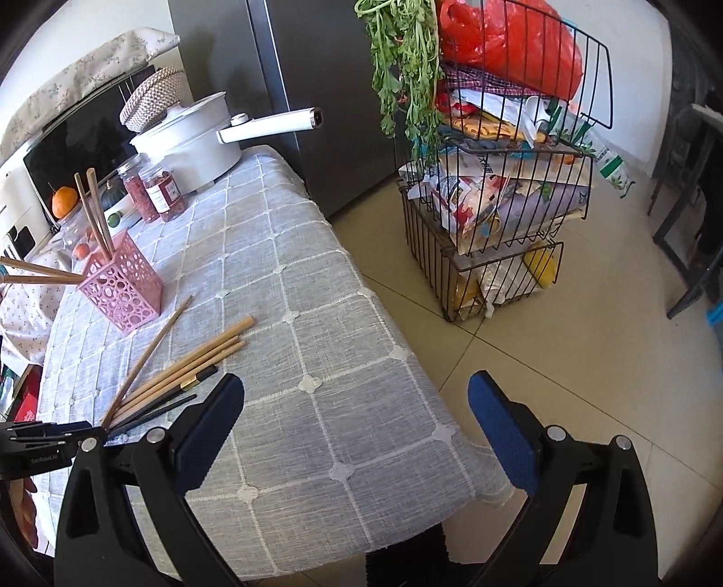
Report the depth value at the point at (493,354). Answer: about 53.7 cm
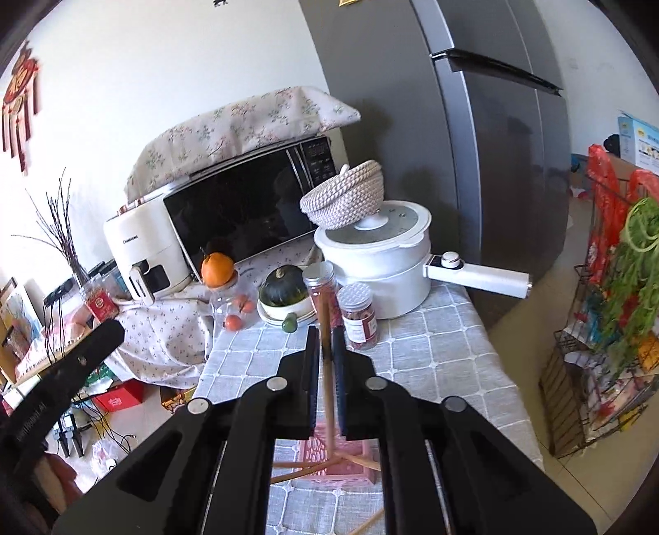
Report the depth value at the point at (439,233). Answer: about 63.7 cm
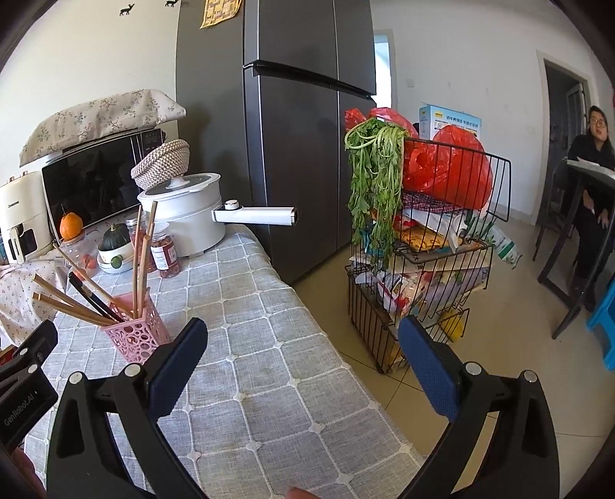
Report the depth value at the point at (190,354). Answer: about 8.9 cm
